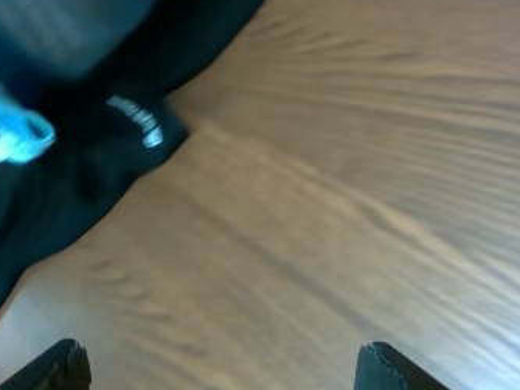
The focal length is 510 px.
1. Which direction and how far sideways to align the fingertips with the small white logo seen at 126,106 (millimeters)?
Left: 99 mm.
2. gripper pushed 220 mm where it points... still short of the small white logo seen at 126,106? Yes or no?
Yes.
